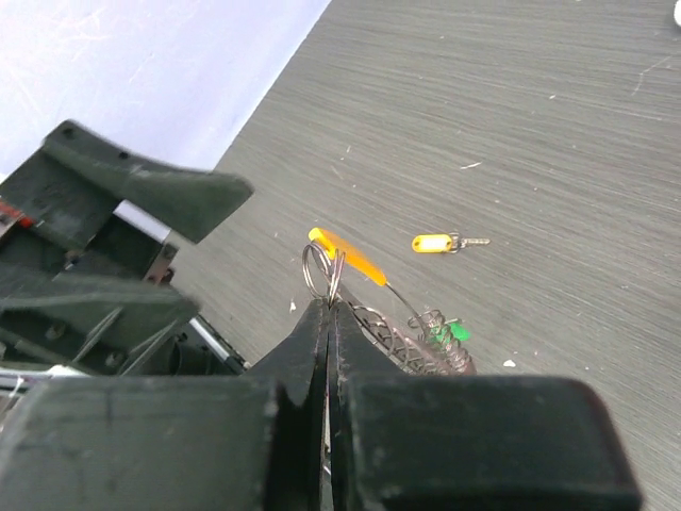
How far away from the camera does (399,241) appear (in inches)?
20.67

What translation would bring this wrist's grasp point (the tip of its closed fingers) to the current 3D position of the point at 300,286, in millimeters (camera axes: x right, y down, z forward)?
(-44, 18, 423)

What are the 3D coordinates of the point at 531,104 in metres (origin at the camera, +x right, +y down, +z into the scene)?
(0.239, -0.189, 0.505)

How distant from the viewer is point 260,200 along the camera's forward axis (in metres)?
0.67

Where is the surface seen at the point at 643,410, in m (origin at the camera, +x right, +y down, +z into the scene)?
(0.265, 0.129, 0.355)

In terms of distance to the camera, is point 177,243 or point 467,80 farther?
point 177,243

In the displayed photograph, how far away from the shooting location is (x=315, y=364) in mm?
88

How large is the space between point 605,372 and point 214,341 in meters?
0.48

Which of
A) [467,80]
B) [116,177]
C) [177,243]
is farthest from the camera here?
[177,243]

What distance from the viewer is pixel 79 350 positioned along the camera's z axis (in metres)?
0.20

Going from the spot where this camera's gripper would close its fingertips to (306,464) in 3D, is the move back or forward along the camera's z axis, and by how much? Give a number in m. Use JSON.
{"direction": "back", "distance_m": 0.088}

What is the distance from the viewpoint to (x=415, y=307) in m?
0.48

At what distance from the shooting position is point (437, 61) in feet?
1.96

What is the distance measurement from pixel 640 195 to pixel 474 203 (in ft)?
0.53

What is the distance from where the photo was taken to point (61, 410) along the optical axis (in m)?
0.03

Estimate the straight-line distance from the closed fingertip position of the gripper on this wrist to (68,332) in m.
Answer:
0.14

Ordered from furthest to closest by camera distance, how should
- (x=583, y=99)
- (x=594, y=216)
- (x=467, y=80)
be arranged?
1. (x=467, y=80)
2. (x=583, y=99)
3. (x=594, y=216)

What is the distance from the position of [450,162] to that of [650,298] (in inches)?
10.30

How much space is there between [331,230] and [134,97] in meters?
0.40

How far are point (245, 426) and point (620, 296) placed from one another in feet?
1.49

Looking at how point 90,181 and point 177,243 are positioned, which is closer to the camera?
point 90,181

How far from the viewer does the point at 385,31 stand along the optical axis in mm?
670

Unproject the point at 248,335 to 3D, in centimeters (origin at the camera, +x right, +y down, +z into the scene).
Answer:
(-12.1, 10.6, 58.6)

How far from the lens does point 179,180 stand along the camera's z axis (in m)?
0.22

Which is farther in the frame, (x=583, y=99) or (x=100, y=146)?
(x=583, y=99)

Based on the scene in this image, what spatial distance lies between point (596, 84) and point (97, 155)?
51.8 centimetres

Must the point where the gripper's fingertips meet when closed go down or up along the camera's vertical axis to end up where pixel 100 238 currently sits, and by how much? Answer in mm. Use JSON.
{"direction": "up", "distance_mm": 30}
